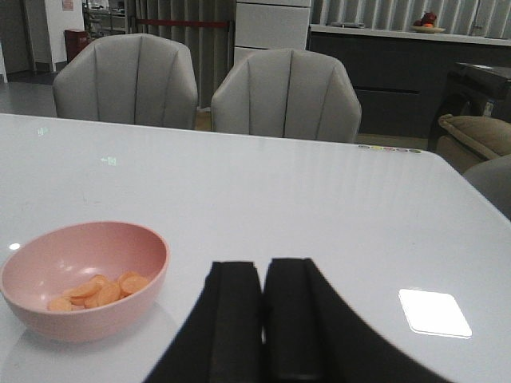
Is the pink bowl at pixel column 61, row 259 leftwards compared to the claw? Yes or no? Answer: yes
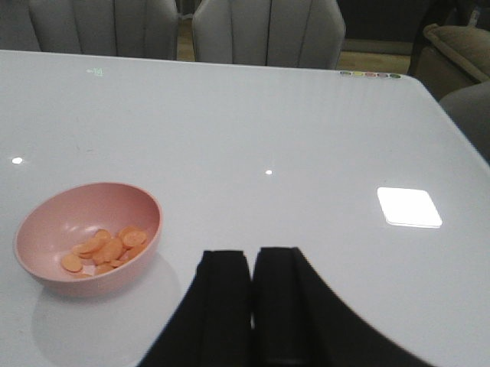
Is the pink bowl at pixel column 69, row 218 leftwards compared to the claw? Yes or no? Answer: yes
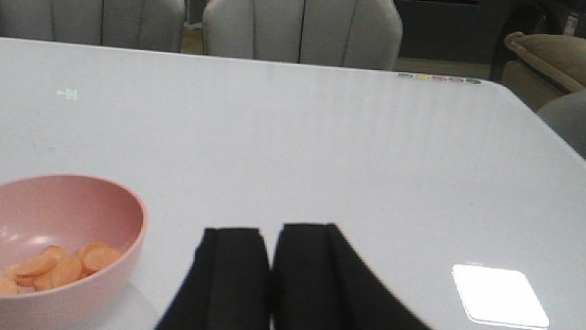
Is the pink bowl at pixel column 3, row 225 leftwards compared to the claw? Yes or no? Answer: yes
